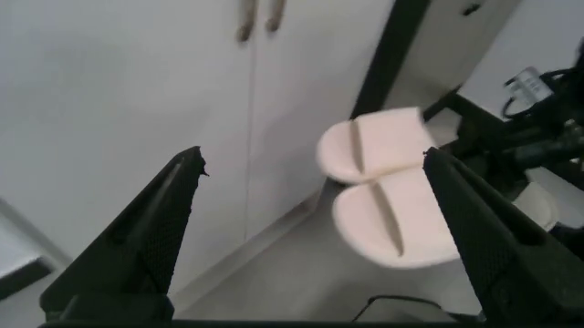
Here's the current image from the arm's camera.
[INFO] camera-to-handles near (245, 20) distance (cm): 32.4
